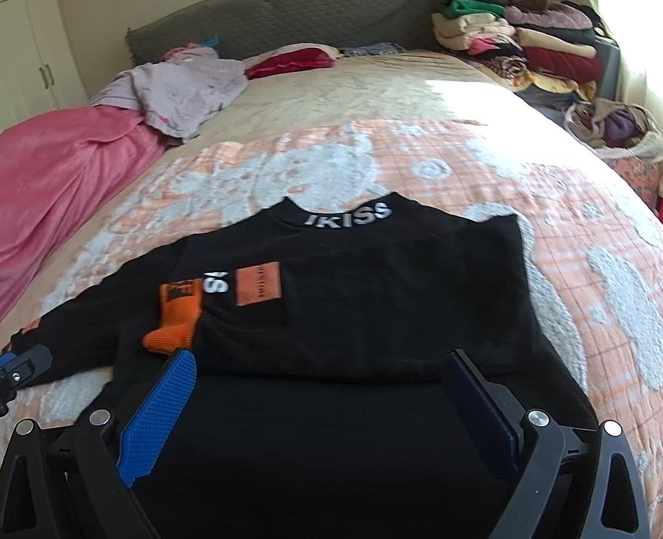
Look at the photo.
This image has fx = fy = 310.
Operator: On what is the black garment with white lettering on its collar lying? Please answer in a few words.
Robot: On a patterned orange-and-white blanket
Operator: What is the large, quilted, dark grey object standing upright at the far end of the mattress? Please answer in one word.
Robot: Headboard
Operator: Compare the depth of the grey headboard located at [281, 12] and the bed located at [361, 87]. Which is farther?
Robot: The grey headboard.
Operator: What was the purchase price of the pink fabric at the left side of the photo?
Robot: The purchase price of the pink fabric cannot be determined from the photo.
